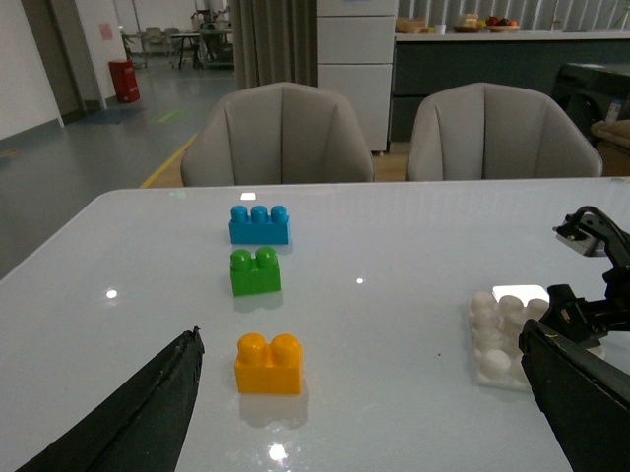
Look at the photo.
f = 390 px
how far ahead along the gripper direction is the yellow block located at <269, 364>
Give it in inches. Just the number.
7.3
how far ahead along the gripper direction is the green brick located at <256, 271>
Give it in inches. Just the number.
13.7
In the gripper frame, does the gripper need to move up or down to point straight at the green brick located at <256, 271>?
down
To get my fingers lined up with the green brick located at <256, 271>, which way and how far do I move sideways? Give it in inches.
left: 3.3
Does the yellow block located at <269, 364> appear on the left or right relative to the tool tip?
left
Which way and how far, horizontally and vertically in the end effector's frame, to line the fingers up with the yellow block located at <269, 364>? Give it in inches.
left: 2.0; down: 8.5
